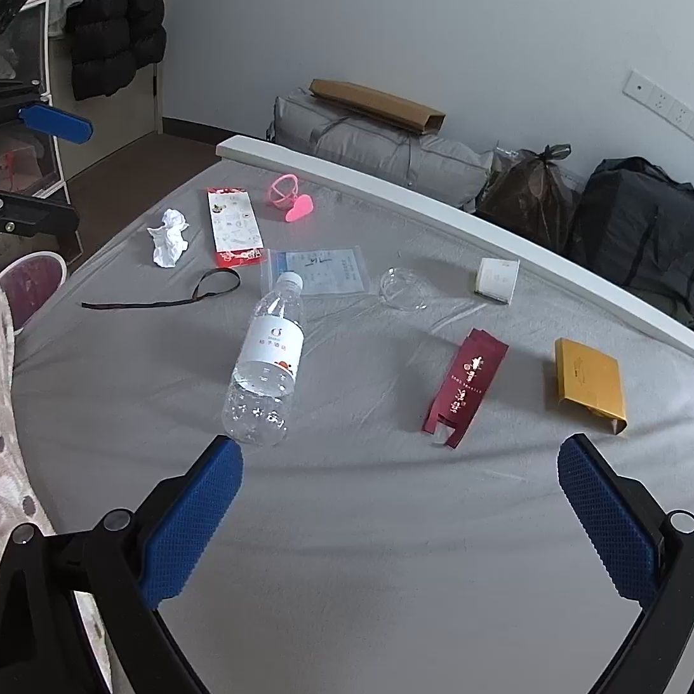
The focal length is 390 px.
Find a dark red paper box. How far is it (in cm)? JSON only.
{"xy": [479, 355], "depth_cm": 45.4}
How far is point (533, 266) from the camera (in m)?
0.635
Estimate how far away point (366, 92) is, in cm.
99.8
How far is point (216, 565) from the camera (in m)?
0.271
